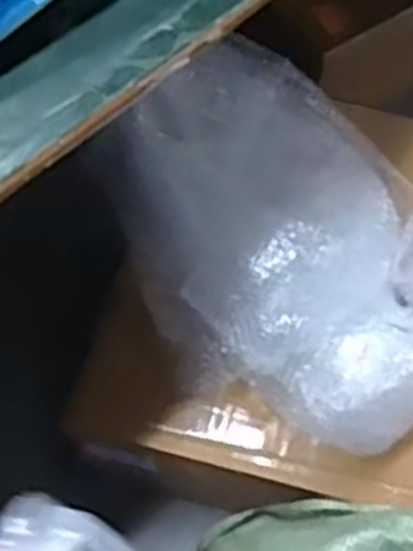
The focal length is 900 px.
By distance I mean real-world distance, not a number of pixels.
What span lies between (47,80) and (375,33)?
78.4cm

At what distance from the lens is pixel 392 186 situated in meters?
0.939

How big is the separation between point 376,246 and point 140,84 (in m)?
0.430

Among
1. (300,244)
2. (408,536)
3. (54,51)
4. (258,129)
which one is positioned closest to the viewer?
(54,51)

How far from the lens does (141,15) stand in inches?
21.60

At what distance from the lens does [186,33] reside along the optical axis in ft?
1.775

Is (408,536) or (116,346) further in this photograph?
(116,346)

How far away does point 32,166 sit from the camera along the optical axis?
50.1cm

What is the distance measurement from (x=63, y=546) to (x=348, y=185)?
1.843ft

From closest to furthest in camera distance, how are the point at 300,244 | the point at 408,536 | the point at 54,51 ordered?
1. the point at 54,51
2. the point at 408,536
3. the point at 300,244

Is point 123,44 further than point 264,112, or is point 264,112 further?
point 264,112

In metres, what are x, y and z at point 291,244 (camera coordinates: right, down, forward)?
(0.079, -0.029, 0.829)

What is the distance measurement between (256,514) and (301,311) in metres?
0.187

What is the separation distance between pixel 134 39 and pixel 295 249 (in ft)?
1.115

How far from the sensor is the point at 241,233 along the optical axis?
36.02 inches

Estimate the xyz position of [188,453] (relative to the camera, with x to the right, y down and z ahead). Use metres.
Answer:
(-0.018, 0.183, 0.944)

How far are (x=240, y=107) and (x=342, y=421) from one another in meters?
0.333

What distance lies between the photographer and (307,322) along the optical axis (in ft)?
2.766

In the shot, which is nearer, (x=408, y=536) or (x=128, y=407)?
(x=408, y=536)

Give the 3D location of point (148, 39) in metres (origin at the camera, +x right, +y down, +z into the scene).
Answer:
(-0.035, -0.142, 0.537)

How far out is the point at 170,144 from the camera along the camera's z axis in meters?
0.894

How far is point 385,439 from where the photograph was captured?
889 millimetres

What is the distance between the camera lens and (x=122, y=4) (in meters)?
0.554
